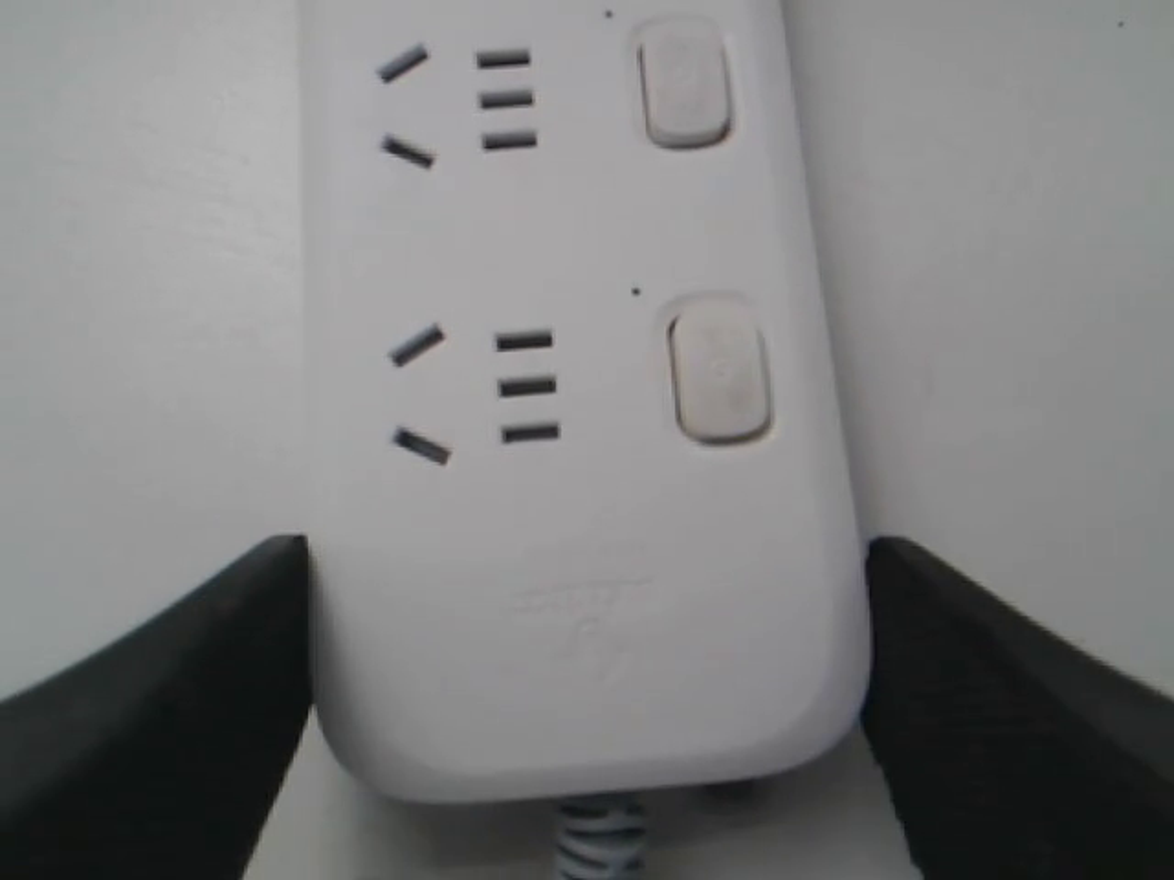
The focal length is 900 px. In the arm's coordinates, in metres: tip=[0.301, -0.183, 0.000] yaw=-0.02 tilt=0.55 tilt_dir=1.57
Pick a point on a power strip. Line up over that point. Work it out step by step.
Power strip: at (578, 459)
Spot straight below the gripper: (596, 639)
Gap right in the picture ≈ -0.002 m
Gap up in the picture ≈ 0.022 m
Picture right, in the arm's axes = (cos(yaw), sin(yaw)) = (cos(-0.02), sin(-0.02)) = (1.000, -0.020)
Picture up, in the arm's axes = (-sin(yaw), cos(yaw)) = (0.020, 1.000)
Move = gap right * picture right + gap up * picture up = -0.002 * (1.000, -0.020) + 0.022 * (0.020, 1.000) = (-0.002, 0.022) m
Target = tip + move = (0.301, -0.183) + (-0.002, 0.022) = (0.299, -0.161) m
Length of the move = sqrt((-0.002)^2 + 0.022^2) = 0.022 m
Already lined up (within 0.02 m)? 0.022 >= 0.02, so no
